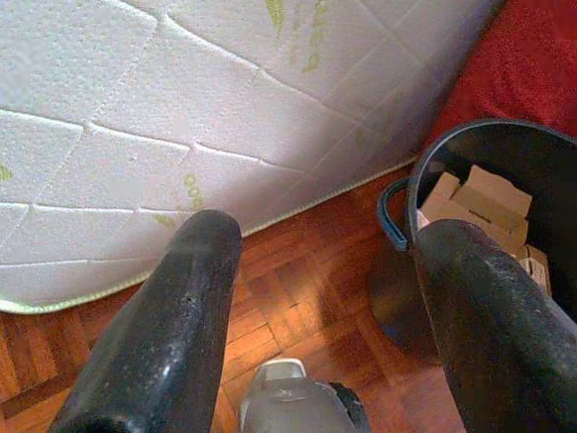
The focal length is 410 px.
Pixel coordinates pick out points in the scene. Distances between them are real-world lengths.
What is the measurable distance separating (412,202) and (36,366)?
53.2 cm

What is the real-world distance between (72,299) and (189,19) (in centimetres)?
45.0

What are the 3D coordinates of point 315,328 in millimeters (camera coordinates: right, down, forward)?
(42, 174, 617)

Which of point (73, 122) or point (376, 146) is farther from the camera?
point (376, 146)

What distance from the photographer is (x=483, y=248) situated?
0.078m

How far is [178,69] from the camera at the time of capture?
0.306 m

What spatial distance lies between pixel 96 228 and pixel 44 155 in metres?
0.135

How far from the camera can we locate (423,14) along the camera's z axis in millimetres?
388

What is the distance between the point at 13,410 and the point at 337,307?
458 millimetres

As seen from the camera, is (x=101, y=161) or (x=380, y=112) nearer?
(x=101, y=161)

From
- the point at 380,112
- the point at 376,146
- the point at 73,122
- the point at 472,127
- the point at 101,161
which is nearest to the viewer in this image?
the point at 73,122

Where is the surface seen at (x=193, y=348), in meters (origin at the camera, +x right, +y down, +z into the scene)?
(-0.015, 0.020, 0.061)

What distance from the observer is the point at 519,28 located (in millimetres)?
409

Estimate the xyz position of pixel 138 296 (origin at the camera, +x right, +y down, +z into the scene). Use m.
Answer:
(-0.025, 0.013, 0.067)

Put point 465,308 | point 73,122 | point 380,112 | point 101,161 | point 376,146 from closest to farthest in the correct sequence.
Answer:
point 465,308 < point 73,122 < point 101,161 < point 380,112 < point 376,146

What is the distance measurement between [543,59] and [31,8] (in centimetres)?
45.1

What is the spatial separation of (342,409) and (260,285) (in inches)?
16.00

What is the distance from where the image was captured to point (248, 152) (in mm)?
447

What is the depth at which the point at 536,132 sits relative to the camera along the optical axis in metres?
0.455

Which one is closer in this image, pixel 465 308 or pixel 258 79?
pixel 465 308

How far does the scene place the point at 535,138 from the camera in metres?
0.462

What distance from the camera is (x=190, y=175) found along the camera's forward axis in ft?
1.426

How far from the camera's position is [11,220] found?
0.364 meters
